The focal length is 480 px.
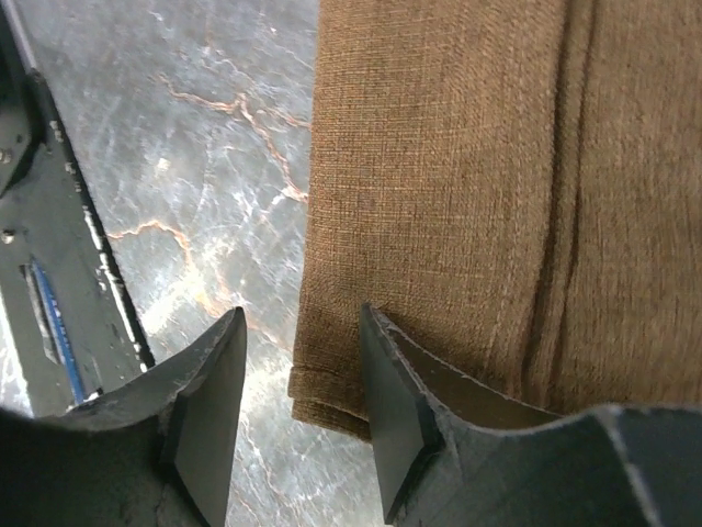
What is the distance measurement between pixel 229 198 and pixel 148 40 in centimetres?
10.3

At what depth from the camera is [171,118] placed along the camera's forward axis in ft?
0.708

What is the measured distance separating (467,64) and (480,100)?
11 millimetres

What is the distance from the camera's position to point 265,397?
0.180 metres

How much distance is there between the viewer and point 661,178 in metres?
0.110

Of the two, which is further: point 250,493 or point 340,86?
point 250,493

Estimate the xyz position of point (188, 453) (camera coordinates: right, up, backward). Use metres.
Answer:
(-0.025, -0.029, -0.069)

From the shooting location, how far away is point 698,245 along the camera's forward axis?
10.6 cm

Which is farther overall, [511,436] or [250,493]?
[250,493]

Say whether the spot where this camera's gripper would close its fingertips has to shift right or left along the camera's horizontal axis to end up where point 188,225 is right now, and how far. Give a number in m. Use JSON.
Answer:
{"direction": "left", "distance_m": 0.058}

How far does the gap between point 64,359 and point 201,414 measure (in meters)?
0.226

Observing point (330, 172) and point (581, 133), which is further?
point (330, 172)

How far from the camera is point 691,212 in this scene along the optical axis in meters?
0.107

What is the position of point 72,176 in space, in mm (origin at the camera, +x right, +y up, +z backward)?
(-162, 51, -261)

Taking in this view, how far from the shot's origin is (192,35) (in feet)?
0.685

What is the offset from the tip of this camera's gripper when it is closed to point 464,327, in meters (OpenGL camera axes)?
(0.045, 0.000, 0.018)

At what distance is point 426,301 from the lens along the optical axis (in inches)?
5.39

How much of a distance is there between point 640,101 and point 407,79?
59 mm

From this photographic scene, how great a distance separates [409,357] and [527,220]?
0.159 ft

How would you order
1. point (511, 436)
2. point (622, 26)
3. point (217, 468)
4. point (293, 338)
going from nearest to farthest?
1. point (511, 436)
2. point (217, 468)
3. point (622, 26)
4. point (293, 338)

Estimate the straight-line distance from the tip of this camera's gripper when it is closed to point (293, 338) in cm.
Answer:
2.8

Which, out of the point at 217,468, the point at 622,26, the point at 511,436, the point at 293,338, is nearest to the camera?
the point at 511,436

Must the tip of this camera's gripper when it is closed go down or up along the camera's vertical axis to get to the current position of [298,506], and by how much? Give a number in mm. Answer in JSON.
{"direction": "down", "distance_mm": 72}

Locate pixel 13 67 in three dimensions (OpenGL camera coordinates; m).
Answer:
(-0.222, 0.129, -0.291)

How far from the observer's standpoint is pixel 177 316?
210 millimetres

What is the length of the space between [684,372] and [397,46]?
110 mm

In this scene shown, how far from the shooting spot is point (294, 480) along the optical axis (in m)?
0.173
